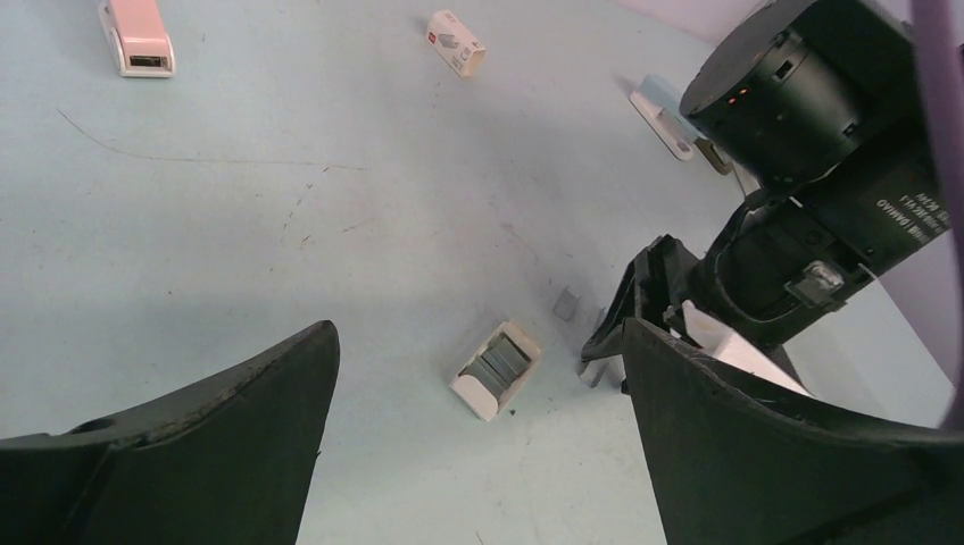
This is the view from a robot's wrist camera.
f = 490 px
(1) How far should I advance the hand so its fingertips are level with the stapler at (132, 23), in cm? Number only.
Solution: 20.0
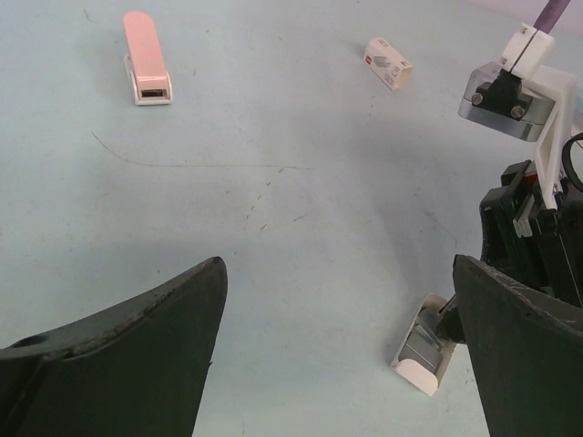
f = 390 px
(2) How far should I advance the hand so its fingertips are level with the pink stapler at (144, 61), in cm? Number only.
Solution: 19.6
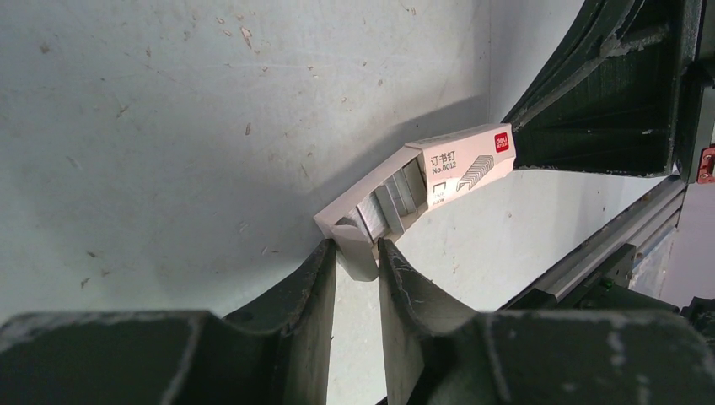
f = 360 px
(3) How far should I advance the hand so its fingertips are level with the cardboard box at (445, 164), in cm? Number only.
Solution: 3.2
